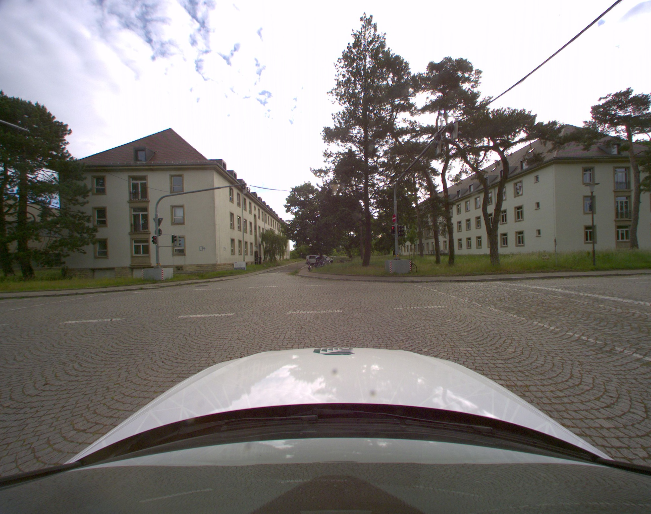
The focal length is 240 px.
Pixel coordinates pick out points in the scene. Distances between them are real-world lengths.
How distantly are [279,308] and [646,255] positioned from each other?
24.9m

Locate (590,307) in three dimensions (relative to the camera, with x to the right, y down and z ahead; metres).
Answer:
(6.75, 1.34, 6.32)

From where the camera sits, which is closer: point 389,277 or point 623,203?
point 389,277

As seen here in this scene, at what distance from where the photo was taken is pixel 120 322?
630 cm

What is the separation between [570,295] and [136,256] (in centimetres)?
3521

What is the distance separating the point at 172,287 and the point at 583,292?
20.1m

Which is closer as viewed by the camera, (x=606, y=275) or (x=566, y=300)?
(x=566, y=300)

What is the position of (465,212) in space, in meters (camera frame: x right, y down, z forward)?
(26.21, -8.18, 47.01)

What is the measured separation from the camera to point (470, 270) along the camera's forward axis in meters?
15.7

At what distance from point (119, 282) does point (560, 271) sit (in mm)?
28444

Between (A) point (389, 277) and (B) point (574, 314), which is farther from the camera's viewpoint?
(A) point (389, 277)

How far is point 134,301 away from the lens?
31.1 ft

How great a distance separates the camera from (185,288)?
14117 millimetres

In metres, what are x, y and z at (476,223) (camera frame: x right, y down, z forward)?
(26.41, -5.60, 43.84)

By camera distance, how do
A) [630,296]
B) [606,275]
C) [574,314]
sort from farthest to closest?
[606,275]
[630,296]
[574,314]

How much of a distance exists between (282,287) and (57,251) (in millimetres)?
23460

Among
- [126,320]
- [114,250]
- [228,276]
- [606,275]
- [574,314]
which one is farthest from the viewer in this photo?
[114,250]

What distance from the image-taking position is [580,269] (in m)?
15.3

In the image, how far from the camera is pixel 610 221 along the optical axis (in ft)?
95.9

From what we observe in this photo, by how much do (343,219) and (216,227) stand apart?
1581 centimetres

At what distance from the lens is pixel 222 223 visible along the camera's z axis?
96.6 feet

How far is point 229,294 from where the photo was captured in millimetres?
10600

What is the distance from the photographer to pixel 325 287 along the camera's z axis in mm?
11517
